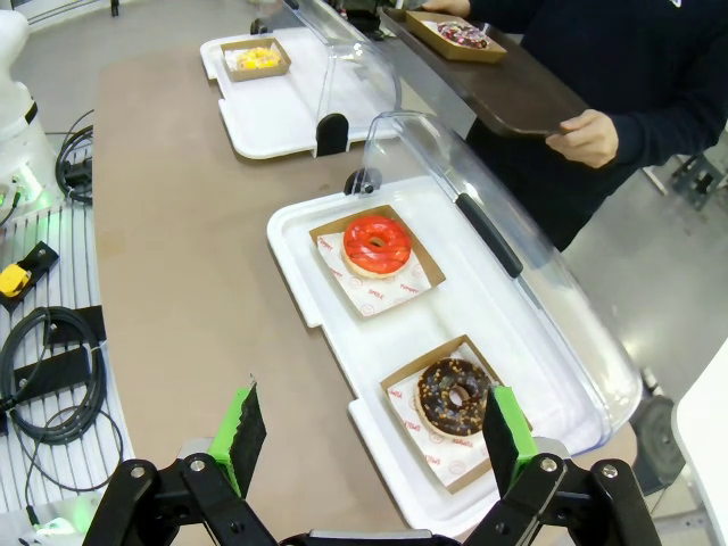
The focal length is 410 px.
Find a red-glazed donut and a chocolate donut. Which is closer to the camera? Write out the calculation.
Red-glazed donut: pixel (378, 247), depth ≈ 52.8 cm
Chocolate donut: pixel (451, 375), depth ≈ 44.8 cm
Comparison: 44.8 < 52.8
Closer to the camera: chocolate donut
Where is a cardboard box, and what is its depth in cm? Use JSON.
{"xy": [433, 273], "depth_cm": 53.4}
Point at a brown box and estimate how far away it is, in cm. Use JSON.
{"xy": [453, 51], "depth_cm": 55.7}
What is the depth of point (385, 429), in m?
0.424
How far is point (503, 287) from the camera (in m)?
0.562
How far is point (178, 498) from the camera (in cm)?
8.6
